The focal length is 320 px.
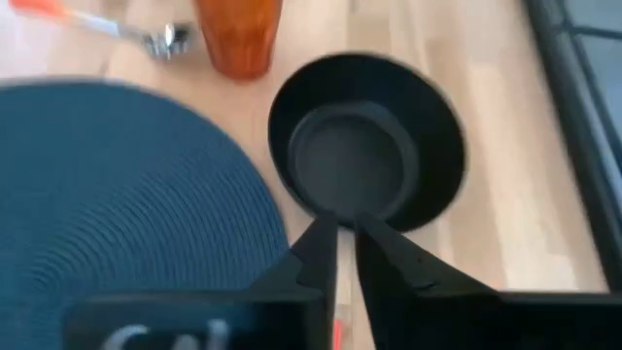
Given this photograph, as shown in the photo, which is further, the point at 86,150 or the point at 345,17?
the point at 345,17

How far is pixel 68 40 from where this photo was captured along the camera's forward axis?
1.174 ft

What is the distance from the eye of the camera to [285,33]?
0.41 meters

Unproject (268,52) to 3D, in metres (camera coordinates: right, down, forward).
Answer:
(-0.043, -0.129, 0.330)

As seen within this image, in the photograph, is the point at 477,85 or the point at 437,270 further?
the point at 477,85

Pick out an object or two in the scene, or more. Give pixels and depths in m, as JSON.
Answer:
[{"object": "cup", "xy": [239, 35], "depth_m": 0.285}, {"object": "bowl", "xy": [367, 141], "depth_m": 0.331}]

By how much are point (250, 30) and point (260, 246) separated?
0.19 m

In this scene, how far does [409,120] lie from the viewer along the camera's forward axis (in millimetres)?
334

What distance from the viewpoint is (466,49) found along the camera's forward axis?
45.1cm

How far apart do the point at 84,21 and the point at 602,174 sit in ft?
2.08

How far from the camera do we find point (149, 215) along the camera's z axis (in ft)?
0.87

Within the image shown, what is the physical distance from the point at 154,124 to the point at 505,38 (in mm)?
508

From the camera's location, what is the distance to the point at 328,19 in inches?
16.94

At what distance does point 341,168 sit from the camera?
1.027 ft

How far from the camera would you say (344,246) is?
0.28 m

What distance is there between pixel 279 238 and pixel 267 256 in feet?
0.06

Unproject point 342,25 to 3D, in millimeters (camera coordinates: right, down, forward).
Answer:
(45, -205, 430)

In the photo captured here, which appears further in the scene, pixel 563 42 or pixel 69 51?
pixel 563 42
